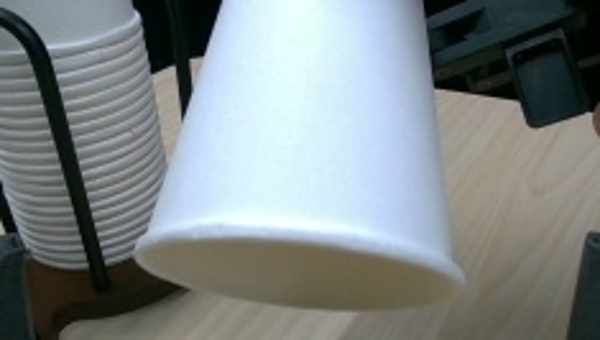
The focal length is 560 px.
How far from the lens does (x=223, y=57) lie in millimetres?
133

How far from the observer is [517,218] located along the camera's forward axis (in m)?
0.29

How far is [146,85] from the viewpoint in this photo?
0.23 metres

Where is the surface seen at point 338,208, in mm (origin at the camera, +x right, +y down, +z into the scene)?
(7, 7, 107)

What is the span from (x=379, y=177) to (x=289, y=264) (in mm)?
26

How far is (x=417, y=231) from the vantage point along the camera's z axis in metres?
0.11

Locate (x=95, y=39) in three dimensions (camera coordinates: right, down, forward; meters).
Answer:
(-0.076, -0.048, 0.202)

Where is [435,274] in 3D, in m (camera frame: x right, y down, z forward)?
(0.027, 0.021, 0.112)

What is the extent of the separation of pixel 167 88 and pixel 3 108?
0.916 ft

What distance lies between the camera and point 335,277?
0.404 ft

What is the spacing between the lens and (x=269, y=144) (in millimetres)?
114

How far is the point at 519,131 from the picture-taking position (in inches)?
15.14

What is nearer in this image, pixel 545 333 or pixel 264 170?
pixel 264 170

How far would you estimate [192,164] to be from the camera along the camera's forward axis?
0.12 meters

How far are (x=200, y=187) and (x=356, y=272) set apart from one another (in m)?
0.04

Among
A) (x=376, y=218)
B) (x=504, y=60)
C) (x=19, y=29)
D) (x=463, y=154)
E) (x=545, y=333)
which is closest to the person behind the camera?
(x=376, y=218)

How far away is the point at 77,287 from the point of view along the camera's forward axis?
228 mm

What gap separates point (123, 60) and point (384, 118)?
0.13 metres

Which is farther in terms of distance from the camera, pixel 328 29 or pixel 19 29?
pixel 19 29

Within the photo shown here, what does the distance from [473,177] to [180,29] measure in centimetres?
19.2

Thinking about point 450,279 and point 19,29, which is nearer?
point 450,279

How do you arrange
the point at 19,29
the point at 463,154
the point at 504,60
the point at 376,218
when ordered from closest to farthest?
the point at 376,218
the point at 19,29
the point at 504,60
the point at 463,154

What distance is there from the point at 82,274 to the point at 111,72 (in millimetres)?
90
